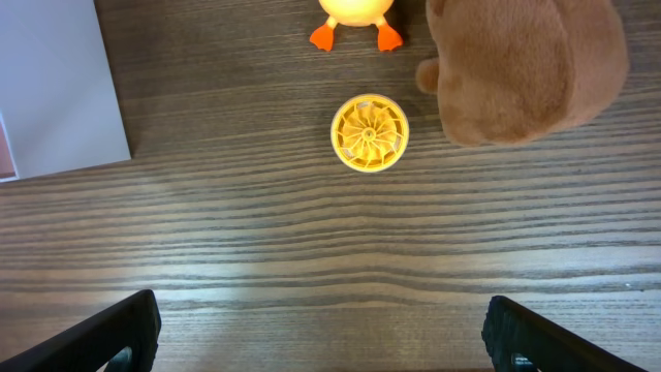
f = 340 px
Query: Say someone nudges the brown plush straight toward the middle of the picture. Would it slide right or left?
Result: Left.
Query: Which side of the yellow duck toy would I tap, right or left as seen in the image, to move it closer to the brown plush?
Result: Left.
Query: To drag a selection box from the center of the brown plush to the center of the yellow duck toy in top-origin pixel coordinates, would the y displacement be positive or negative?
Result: Negative.
